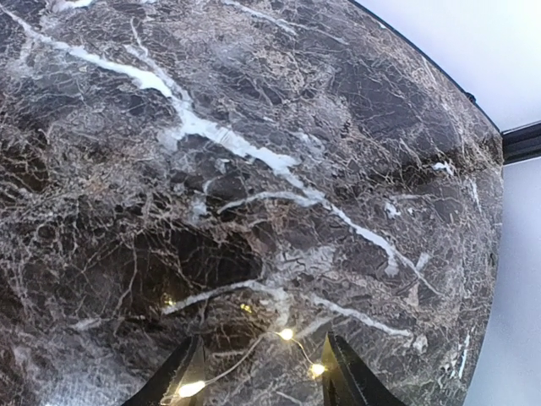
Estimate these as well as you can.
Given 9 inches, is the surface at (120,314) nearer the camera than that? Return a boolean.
True

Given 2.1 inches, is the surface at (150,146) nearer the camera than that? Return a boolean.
False

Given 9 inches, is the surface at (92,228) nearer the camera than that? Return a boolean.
True

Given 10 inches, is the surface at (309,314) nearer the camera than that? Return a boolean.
True

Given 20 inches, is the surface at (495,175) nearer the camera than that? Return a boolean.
True

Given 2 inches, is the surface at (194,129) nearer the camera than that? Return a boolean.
False

